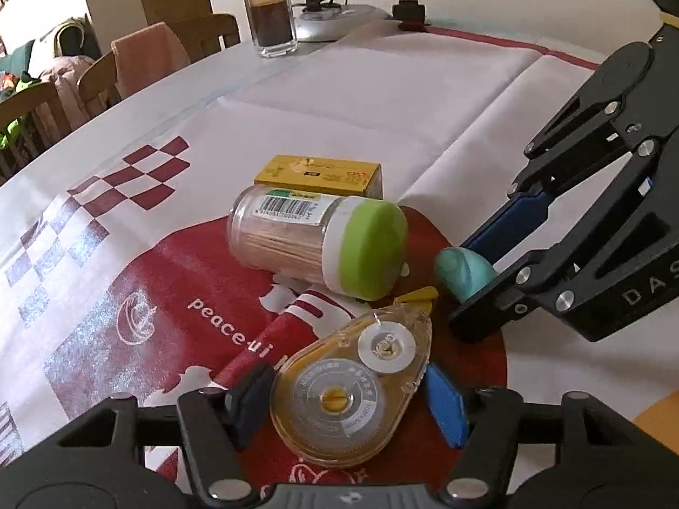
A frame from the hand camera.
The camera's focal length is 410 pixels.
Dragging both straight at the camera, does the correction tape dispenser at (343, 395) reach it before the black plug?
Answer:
yes
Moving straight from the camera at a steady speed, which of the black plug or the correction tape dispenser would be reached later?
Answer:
the black plug
